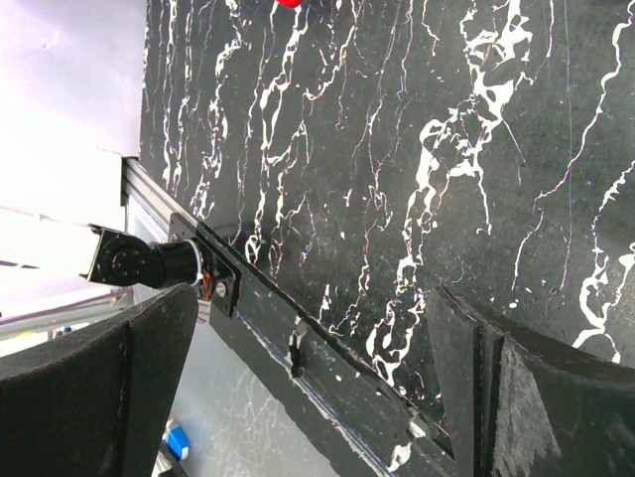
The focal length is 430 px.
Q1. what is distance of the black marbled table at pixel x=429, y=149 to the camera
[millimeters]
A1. 311 mm

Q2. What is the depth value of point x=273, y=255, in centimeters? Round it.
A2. 48 cm

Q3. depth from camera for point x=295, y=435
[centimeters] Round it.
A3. 48 cm

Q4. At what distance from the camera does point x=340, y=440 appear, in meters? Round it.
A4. 0.42 m

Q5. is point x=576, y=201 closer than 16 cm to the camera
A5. no

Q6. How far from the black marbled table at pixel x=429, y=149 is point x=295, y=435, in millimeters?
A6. 348 mm

